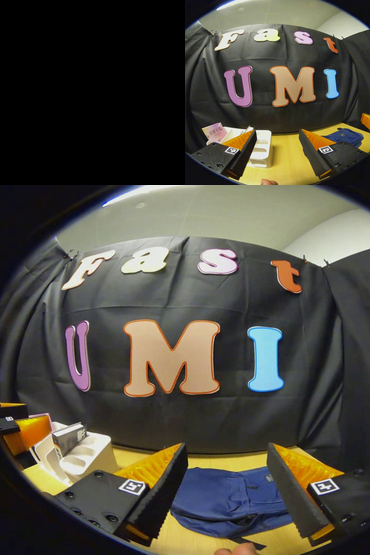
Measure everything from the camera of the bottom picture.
Q1. Quick sanity check: the spot at pixel (211, 417) more than 90cm out from the camera?
A1. No

Q2. I'd like the distance from the camera to the spot at pixel (233, 275).
A2. That's 44.5cm.

Q3. How far is the spot at pixel (354, 354) away from the wooden table located at (230, 460)?
A3. I'd say 64.3cm.

Q4. How far back from the lens is the spot at pixel (354, 354)?
A4. Close to 36.0cm.

Q5. Please report the distance between the lens and the spot at pixel (168, 382).
A5. 47.2cm from the camera.

Q6. How far is the wooden table located at (230, 460) from me, looking through this camera?
A6. 46.6cm.

Q7. please estimate depth for the spot at pixel (293, 428)
A7. Approximately 47.2cm.

Q8. Quick one: depth of the spot at pixel (124, 358)?
A8. Roughly 47.2cm.

